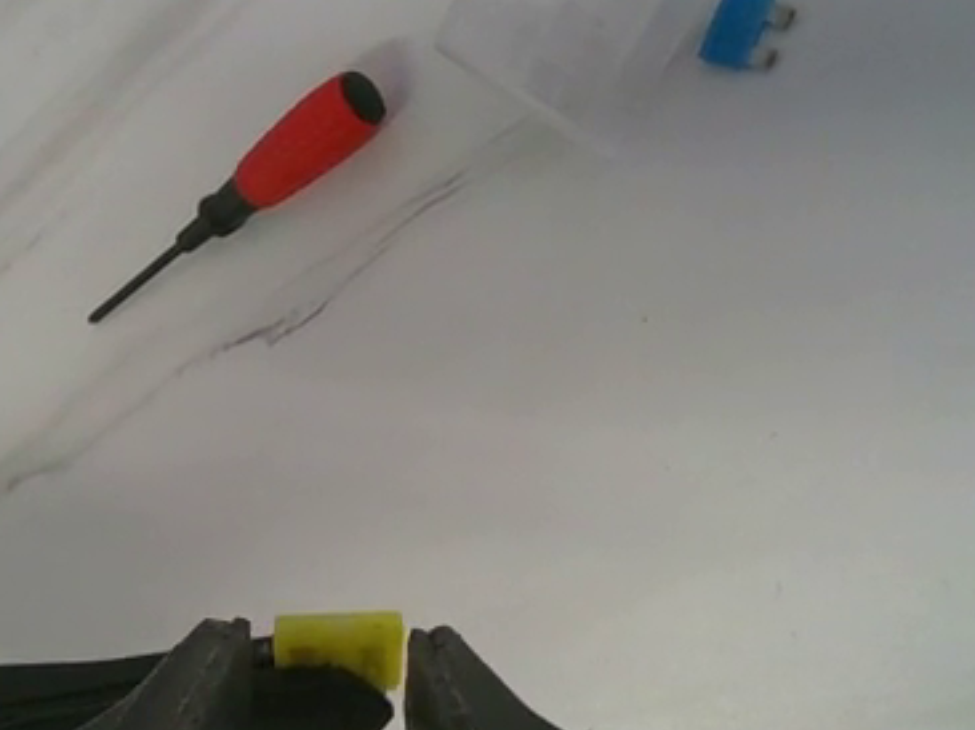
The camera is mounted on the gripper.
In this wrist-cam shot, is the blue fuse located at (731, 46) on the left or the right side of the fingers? For the blue fuse located at (731, 46), it's right.
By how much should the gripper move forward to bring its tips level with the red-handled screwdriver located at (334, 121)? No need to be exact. Looks like 22 centimeters.
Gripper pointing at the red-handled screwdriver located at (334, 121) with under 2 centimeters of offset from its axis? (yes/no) no
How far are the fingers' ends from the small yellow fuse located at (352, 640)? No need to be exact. 1 centimeter.
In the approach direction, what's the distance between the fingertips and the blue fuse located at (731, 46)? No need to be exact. About 18 centimeters along the axis.
